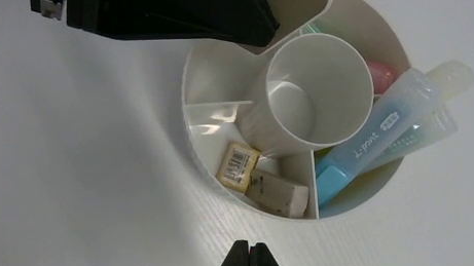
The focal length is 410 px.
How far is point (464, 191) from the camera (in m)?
0.368
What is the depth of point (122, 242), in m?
0.311
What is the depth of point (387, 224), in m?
0.353
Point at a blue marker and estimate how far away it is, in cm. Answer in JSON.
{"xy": [416, 93], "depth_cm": 21.0}
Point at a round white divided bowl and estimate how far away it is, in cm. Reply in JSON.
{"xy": [222, 71], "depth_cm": 26.4}
